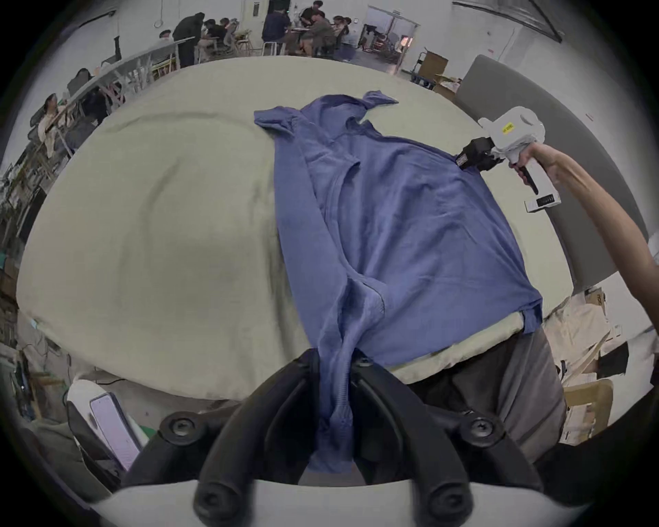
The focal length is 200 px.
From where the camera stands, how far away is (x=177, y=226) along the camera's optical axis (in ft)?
0.567

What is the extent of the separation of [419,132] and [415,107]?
26.8 centimetres

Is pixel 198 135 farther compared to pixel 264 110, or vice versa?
pixel 264 110

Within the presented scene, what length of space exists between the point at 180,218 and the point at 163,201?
4.6cm

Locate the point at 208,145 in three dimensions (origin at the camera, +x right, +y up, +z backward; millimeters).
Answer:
(-190, 186, -230)

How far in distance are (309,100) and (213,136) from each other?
0.825 feet

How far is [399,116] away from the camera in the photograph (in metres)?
0.403

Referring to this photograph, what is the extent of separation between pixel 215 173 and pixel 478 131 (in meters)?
1.153

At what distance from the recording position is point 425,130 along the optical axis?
402 millimetres

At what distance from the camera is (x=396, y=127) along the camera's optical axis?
0.361 m

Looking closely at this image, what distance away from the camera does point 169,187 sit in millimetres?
187

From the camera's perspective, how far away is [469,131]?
572 mm

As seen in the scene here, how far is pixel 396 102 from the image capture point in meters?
0.465

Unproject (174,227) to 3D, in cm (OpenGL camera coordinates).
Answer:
(-17.4, 4.1, -17.2)

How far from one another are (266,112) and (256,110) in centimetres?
2.9

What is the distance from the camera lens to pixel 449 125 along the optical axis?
1.692ft

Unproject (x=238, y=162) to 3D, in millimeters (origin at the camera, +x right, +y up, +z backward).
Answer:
(-126, 141, -229)

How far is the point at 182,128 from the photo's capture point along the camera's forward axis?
244 millimetres

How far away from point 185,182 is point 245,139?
0.386 feet
